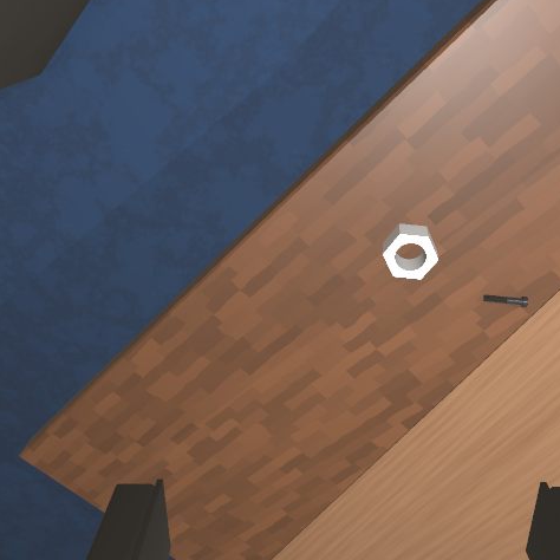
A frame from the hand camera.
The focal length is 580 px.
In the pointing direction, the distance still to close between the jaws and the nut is 11.0 in.
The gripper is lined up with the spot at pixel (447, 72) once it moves 3.0 in to the right and 2.6 in up.
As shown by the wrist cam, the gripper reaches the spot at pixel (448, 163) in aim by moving up.
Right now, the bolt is 12.6 in from the gripper tips.
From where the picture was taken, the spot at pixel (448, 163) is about 14.5 in away.
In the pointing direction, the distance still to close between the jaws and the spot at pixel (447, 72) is 10.8 in.
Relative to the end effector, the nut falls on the right.
